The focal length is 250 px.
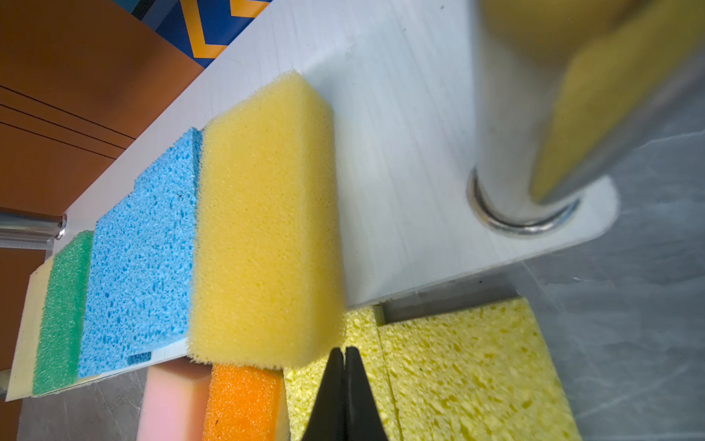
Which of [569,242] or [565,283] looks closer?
[569,242]

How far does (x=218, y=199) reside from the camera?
0.400 feet

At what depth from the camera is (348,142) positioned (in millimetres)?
121

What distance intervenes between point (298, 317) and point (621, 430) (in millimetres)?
141

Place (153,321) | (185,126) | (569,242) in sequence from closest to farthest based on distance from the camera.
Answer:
(569,242) < (153,321) < (185,126)

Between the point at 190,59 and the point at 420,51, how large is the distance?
0.391 m

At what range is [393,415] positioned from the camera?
137 mm

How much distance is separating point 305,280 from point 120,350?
0.166m

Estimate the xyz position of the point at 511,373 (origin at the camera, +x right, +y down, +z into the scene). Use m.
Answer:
(0.070, 0.064, 0.117)

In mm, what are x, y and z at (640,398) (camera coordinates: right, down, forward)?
(118, 68, 109)

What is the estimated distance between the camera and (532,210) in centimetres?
7.0

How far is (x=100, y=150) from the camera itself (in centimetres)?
44.5

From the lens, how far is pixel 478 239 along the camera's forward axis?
0.087 m

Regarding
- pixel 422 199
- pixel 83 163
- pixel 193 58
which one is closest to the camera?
pixel 422 199

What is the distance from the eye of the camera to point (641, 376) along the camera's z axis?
0.361ft

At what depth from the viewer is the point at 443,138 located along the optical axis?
9.9 cm

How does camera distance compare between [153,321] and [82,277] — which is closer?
[153,321]

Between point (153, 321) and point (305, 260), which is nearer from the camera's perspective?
point (305, 260)

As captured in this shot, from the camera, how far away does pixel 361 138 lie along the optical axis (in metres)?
0.118

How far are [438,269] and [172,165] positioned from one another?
0.178 m

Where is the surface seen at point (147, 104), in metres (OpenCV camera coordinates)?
(-0.333, -0.176, 0.397)

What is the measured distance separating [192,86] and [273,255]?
0.631 feet

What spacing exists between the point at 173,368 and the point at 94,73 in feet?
1.279
